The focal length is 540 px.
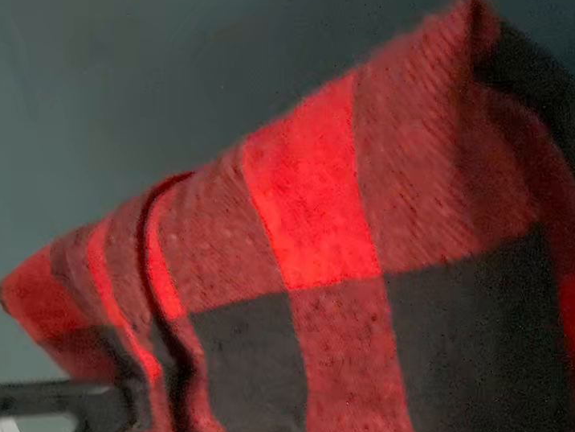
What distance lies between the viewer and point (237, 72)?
222 mm

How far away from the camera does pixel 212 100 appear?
0.783 feet

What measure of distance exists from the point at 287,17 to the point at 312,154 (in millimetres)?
108

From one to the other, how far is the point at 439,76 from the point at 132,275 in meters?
0.121

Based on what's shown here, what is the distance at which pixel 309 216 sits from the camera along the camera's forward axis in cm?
10.1

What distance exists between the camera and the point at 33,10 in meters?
0.345

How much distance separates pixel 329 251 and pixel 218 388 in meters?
0.073

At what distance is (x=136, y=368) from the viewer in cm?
19.5

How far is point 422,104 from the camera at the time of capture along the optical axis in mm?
77

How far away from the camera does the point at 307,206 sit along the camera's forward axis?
101 millimetres

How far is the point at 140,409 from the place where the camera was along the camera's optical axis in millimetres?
197

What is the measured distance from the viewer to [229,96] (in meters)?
0.229

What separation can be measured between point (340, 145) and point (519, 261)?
0.034 metres

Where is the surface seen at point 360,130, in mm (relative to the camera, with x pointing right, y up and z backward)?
(12, 12, -88)

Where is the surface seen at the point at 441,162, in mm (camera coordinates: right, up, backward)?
(22, 7, -75)

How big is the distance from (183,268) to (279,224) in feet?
0.166

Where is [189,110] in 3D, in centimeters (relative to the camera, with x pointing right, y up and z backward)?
(-3.6, 3.8, -25.3)
